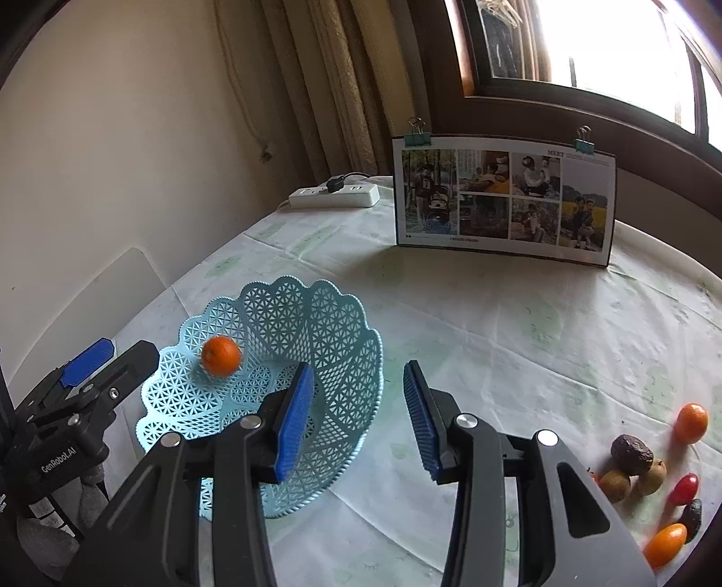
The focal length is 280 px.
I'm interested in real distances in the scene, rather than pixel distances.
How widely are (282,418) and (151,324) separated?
1.371 ft

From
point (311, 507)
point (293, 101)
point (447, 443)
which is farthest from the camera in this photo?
point (293, 101)

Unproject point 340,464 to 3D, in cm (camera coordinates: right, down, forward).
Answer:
(-0.9, 8.6, 12.6)

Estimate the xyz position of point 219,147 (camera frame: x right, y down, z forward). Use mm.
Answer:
(-397, -431, 638)

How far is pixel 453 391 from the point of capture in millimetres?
199

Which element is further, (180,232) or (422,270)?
(180,232)

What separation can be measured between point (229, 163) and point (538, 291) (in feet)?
2.652

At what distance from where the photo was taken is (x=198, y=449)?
0.217 feet

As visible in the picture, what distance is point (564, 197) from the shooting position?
24.4 centimetres

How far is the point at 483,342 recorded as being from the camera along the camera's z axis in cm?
22.5

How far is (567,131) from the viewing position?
1.393ft

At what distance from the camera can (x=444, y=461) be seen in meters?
0.062

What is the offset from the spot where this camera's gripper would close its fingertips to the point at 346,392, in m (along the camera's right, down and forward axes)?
(-0.010, 0.032, 0.066)

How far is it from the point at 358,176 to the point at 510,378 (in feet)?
1.650

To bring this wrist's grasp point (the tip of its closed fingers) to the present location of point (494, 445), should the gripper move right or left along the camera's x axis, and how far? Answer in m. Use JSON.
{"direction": "right", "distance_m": 0.036}

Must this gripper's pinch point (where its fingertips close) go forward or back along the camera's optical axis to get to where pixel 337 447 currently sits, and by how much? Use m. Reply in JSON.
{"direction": "forward", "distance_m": 0.023}

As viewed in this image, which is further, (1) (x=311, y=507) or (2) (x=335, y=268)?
(2) (x=335, y=268)

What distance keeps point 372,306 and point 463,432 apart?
22.3cm

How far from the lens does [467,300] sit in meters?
0.267

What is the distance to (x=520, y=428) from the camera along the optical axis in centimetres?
16.1

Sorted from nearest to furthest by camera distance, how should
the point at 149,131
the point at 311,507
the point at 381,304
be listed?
the point at 311,507, the point at 381,304, the point at 149,131

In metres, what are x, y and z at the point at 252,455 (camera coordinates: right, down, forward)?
(-0.030, 0.044, 0.065)

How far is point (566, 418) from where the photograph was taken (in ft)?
0.501

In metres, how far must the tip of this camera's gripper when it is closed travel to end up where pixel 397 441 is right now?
0.088

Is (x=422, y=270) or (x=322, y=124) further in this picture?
(x=322, y=124)

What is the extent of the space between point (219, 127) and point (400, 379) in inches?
31.57

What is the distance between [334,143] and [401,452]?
32.24 inches
